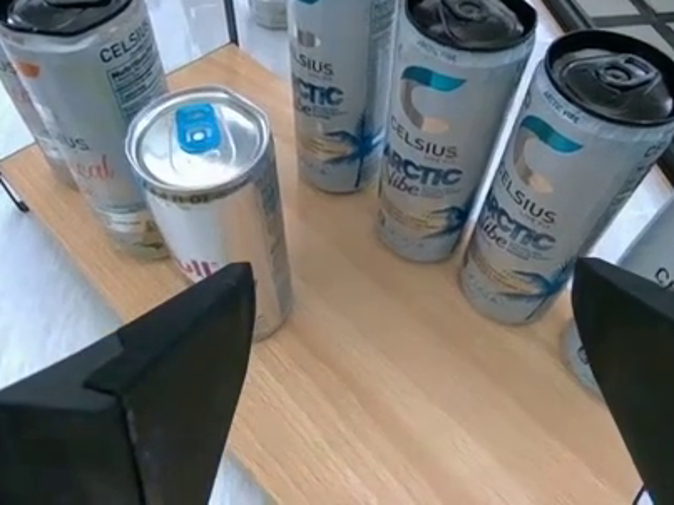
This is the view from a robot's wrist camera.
> How far is it, along the gripper's heading, from the fingertips to the black-topped can at [69, 5] in cm? Return JSON.
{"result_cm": 12.6}
> I want to touch the blue-and-silver can at [467, 29]. How should I move, in my own frame in cm? Return JSON. Count left and up and forward as positive.
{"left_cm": -3.0, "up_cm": 4.4, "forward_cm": 12.8}
> Tell me whether the black-topped can at [69, 5] sits left of the fingers. Return JSON.
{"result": true}
> Estimate the vertical offset, in the gripper's frame, from the end-effector axis to the black-topped can at [69, 5]. In cm, please. Return JSON. Positive means up.
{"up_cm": 5.3}
